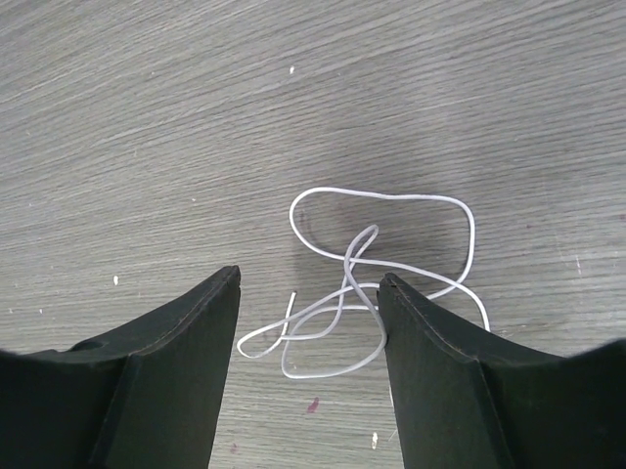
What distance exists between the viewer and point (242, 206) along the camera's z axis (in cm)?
21.2

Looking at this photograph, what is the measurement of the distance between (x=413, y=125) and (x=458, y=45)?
0.039 meters

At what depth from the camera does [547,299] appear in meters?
0.161

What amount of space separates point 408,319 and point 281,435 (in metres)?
0.145

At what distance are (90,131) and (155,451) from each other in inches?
9.33

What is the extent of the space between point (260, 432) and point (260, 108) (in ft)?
0.590

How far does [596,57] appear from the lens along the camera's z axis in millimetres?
151

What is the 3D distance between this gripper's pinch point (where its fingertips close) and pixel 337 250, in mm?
48

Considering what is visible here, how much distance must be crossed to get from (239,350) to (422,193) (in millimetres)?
132

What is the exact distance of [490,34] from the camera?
0.538 ft

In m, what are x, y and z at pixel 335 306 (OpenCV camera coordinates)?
(0.010, 0.037, 0.196)

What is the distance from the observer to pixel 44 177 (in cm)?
26.9

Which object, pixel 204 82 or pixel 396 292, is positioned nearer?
pixel 396 292

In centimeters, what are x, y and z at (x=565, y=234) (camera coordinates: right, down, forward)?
(10.4, 0.0, 15.8)

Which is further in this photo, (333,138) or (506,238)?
(333,138)

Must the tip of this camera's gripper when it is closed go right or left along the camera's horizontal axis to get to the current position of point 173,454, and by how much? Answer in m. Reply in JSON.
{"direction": "left", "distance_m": 0.029}

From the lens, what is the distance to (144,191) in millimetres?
237

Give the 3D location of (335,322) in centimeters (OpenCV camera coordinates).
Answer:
(1.1, 4.5, 19.6)

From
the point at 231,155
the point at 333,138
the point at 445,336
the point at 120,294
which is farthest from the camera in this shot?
the point at 120,294

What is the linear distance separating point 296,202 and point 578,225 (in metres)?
0.126

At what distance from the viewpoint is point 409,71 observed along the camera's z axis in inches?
6.95

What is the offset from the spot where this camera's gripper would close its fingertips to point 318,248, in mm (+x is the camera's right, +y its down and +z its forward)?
(5, -10, 48)

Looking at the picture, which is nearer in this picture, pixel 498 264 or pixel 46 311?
pixel 498 264

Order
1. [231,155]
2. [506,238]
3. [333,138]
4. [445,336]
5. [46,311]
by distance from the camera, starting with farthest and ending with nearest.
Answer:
1. [46,311]
2. [231,155]
3. [333,138]
4. [506,238]
5. [445,336]

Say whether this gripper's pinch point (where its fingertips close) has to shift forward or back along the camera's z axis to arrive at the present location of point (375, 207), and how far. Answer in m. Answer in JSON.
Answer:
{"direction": "forward", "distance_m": 0.036}

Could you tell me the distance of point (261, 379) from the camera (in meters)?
0.213

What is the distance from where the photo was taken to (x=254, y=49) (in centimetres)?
20.5
